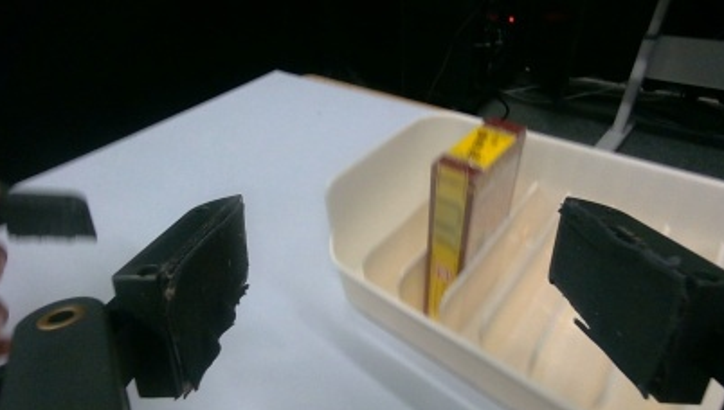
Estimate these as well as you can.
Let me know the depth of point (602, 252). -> I'd say 7.8 centimeters.
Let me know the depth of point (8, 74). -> I'd say 83.0 centimeters.
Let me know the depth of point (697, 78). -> I'd say 135.6 centimeters.
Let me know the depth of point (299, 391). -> I'd say 23.5 centimeters.
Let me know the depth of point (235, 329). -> I'd say 27.2 centimeters.
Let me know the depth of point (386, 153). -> I'd say 27.4 centimeters.
